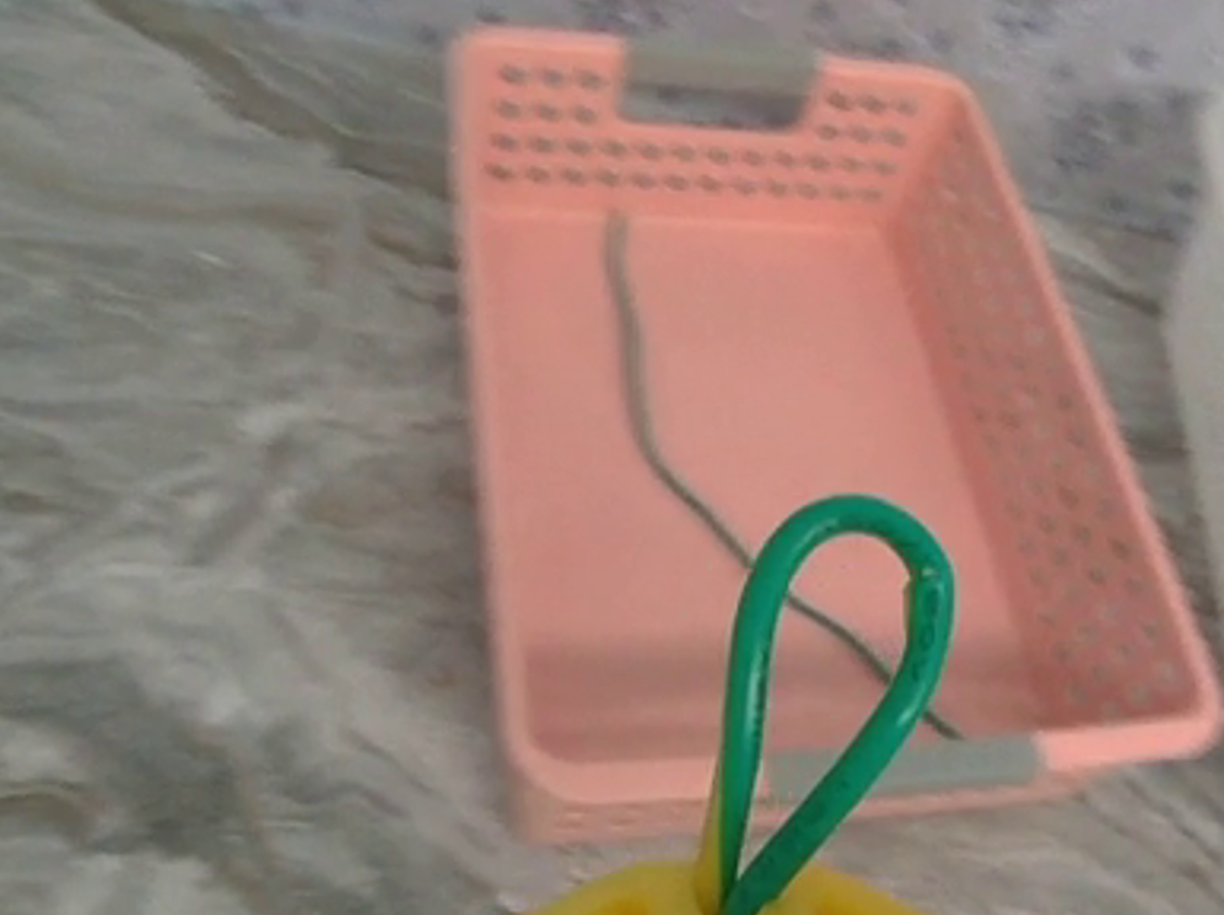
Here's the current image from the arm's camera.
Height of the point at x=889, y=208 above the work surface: 23 millimetres
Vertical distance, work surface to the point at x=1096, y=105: 50 millimetres
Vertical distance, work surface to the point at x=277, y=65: 0 millimetres
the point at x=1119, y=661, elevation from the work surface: 52 millimetres
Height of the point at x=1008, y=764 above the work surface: 83 millimetres
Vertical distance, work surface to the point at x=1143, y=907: 0 millimetres
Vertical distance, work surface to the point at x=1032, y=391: 57 millimetres
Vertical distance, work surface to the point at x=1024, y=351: 62 millimetres
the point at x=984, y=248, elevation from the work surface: 62 millimetres
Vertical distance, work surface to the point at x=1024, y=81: 53 millimetres
